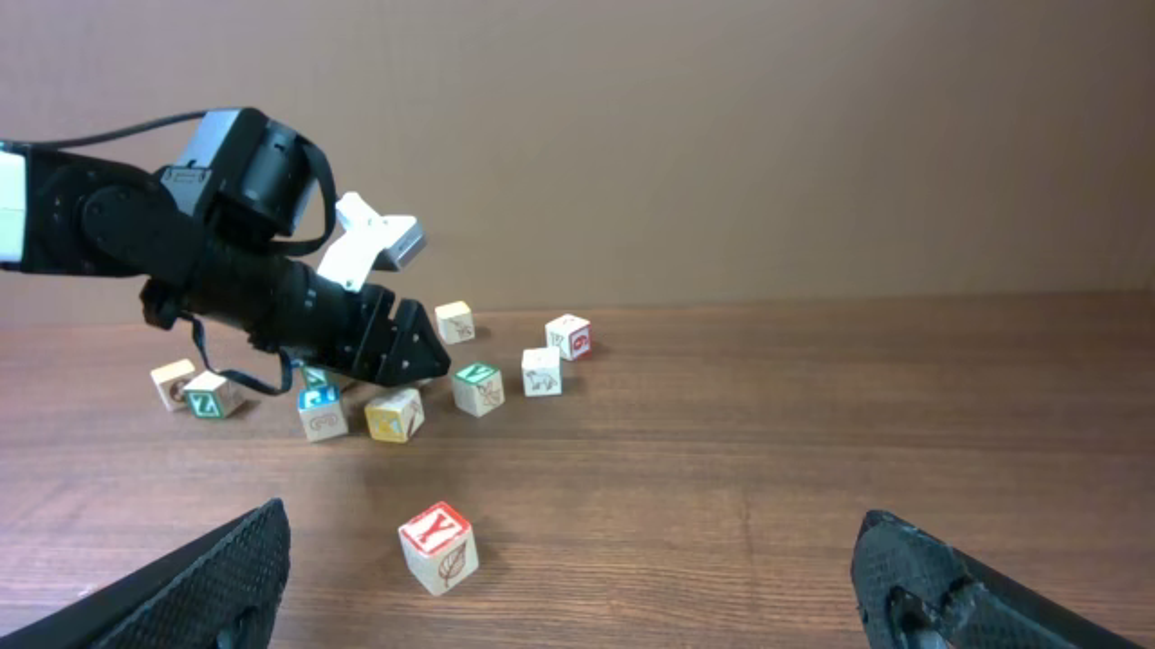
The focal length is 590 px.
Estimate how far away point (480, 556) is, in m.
0.337
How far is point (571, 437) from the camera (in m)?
0.433
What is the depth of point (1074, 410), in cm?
41.9
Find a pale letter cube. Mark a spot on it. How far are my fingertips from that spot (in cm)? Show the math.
Where the fingertips would meet: at (570, 538), depth ≈ 9.5 cm
Pale letter cube: at (439, 547), depth ≈ 30.5 cm
Forward = object depth - fingertip depth = 30.5 - 9.5 = 21.0 cm
Right of the fingertips ≈ -6.9 cm
Down from the fingertips ≈ 8.2 cm
Distance = √(forward² + right² + down²) = √(21.0² + (-6.9)² + 8.2²) = 23.6 cm
